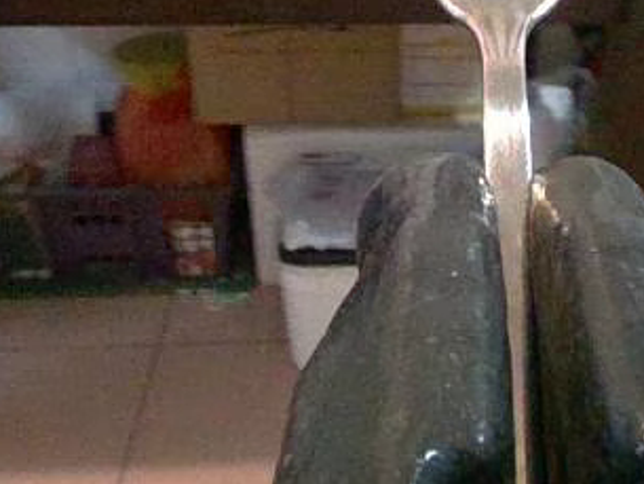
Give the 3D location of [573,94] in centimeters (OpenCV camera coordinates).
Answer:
(37.4, -22.0, 123.2)

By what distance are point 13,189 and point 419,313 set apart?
1339mm

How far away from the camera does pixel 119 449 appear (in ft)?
3.762

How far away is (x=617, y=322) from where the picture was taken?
0.063 meters

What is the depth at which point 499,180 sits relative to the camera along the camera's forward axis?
0.323 ft

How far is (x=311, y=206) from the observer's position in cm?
111.0

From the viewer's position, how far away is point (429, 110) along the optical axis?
1.263 m

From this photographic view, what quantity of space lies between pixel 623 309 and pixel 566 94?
4.061 feet

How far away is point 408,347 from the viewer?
0.063 meters

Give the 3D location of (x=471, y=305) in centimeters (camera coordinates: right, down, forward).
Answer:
(1.2, 0.5, 6.6)

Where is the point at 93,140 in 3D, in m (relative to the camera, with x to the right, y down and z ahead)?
(-0.338, -0.155, 1.331)

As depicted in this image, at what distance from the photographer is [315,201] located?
1.119 meters

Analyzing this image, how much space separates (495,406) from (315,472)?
1.3cm

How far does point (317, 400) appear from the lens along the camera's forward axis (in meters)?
0.065

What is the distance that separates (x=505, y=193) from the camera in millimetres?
97
